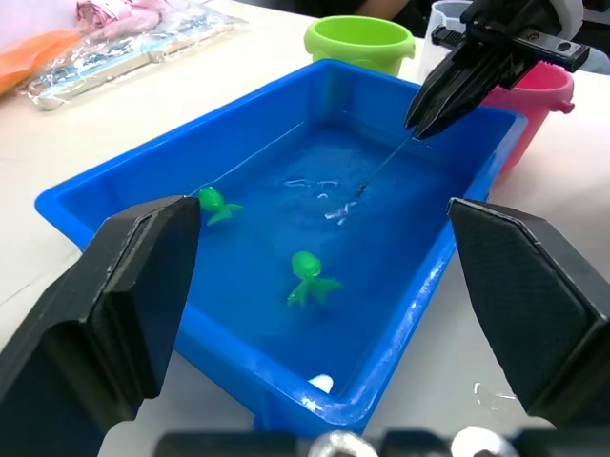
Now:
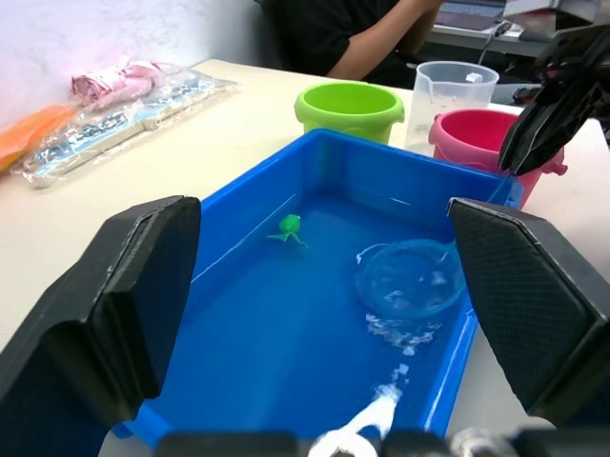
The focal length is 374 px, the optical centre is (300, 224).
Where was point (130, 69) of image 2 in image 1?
[136, 0]
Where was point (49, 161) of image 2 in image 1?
[54, 84]
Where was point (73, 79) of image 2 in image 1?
[78, 4]
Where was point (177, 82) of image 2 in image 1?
[185, 16]
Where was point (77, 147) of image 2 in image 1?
[83, 71]
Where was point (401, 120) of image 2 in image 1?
[412, 56]
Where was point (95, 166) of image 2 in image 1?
[101, 93]
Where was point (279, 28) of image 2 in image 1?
out of view
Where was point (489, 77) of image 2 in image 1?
hidden
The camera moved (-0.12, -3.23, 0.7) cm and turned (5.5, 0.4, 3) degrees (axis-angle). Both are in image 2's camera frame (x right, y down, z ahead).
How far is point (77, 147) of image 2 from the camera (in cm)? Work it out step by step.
Match in image 1: (83, 71)
Lens distortion: small
With the camera's turn undone = (83, 71) rotated by (-5.5, -0.4, -3) degrees = (80, 122)
Shift in y = 122 - 147 = -25 px
Pixels from centre = 122 - 224 = -102 px
Depth = (focal length * move down - pixels from centre * move ahead) / shift = (374 * (-3.23) - (-102) * 0.7) / (-25) = (-1208.02 - (-71.4)) / (-25) = -1136.62 / (-25) = 45.5 cm
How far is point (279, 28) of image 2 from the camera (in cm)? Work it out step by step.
Match in image 1: out of view, so can't triangulate
Estimated depth ~ 102.5 cm
